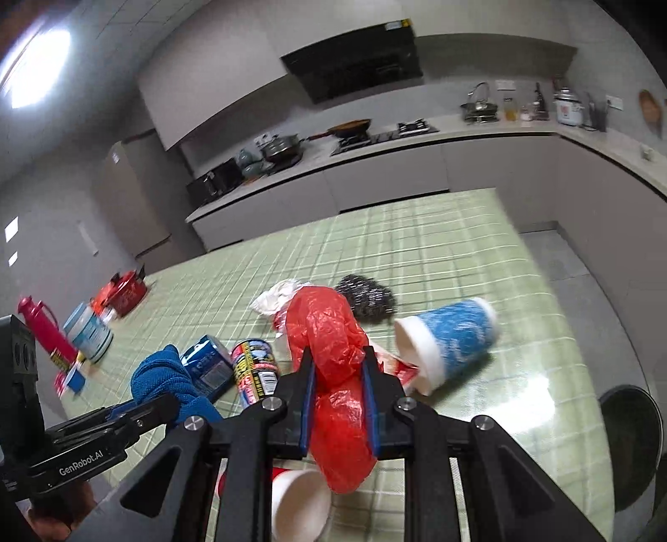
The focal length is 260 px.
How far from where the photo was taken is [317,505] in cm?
14.0

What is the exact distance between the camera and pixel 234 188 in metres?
2.083

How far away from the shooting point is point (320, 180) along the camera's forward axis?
1.655 meters

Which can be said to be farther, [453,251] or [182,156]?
[182,156]

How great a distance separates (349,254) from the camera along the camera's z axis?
0.440m

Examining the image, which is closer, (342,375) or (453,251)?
(342,375)

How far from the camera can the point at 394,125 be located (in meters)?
1.785

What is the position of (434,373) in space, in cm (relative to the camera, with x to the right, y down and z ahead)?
(7.7, 7.7, 17.4)

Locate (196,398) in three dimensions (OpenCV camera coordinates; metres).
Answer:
(-0.100, 0.090, 0.150)

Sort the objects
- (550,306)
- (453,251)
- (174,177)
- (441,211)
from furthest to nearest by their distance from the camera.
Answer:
1. (174,177)
2. (441,211)
3. (453,251)
4. (550,306)

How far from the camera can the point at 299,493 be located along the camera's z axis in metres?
0.127

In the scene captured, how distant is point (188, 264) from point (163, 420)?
730 millimetres

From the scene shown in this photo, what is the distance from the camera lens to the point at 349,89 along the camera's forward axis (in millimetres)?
1634

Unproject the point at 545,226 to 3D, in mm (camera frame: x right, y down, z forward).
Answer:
(1613, -372, 1458)

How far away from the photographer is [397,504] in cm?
13.2

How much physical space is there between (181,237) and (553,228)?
3.155m

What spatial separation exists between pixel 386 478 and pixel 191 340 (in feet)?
1.301

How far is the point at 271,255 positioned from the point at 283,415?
49.9 cm

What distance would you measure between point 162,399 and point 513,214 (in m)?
2.020

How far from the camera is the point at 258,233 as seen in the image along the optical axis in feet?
6.581

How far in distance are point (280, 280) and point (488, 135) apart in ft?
5.146

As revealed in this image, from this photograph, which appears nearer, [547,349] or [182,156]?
[547,349]

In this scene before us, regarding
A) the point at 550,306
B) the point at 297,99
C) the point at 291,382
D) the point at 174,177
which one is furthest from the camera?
the point at 174,177
